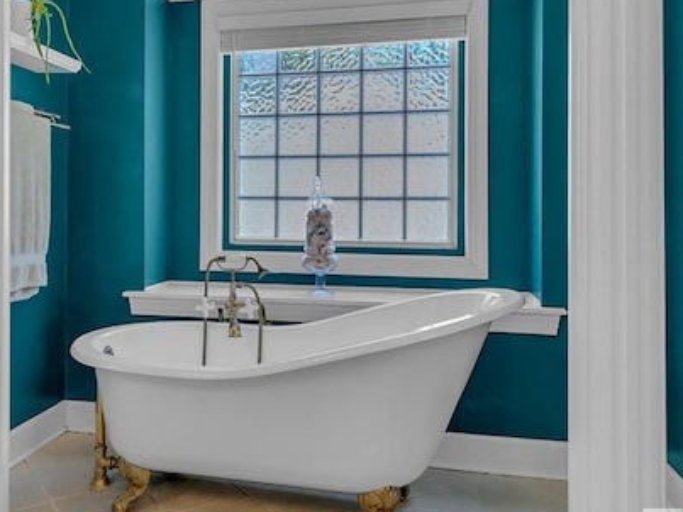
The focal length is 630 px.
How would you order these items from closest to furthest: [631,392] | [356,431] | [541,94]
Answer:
[631,392] → [356,431] → [541,94]

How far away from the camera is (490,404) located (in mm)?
2778

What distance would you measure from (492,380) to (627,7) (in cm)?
172

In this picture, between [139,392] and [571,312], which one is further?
[139,392]

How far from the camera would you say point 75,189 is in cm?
294

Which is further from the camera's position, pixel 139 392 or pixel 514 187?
pixel 514 187

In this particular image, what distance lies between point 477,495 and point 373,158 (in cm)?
154

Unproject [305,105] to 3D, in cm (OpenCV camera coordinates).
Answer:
(-18, -76, 313)

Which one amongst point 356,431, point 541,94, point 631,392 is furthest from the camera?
point 541,94

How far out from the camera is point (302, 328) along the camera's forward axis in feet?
8.53

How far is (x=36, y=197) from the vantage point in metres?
2.44

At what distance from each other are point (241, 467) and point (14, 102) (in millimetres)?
1626

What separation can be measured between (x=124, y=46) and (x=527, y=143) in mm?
1905

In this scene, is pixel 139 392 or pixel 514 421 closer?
pixel 139 392

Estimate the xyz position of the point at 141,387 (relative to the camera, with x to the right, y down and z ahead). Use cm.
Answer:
(-67, 44, 207)

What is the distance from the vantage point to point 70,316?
2.98m

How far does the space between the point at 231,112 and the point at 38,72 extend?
940 mm

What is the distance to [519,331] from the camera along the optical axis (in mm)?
2695

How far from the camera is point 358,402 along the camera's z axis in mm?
1991

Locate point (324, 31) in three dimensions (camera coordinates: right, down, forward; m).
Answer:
(-0.08, -1.09, 3.00)

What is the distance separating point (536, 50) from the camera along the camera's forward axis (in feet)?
8.86

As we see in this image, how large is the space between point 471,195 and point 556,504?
1280mm

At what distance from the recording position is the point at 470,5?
2865mm
